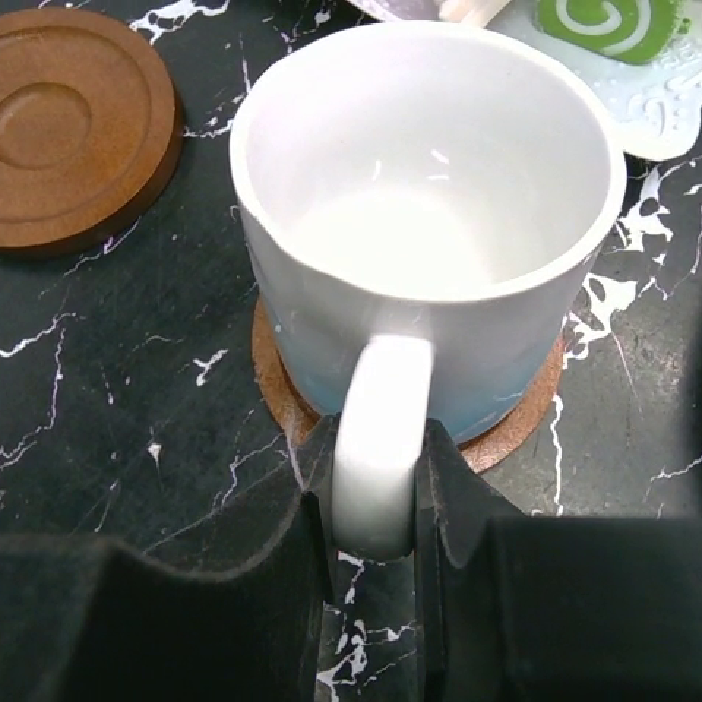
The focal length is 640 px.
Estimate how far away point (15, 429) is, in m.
0.221
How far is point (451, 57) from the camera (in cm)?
16.2
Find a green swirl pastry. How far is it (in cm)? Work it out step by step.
Position in the image: (623, 29)
Edge pixels: (546, 32), (673, 32)
Span in pixels = 673 - 546 = 127 px
True span ≈ 5.1 cm
Distance = focal length * true span / span in pixels = 640 * 5.1 / 127 = 25.7 cm
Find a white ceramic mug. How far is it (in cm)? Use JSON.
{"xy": [430, 164], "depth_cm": 18.3}
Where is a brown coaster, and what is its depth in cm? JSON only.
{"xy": [38, 116], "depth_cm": 25.1}
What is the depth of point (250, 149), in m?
0.138
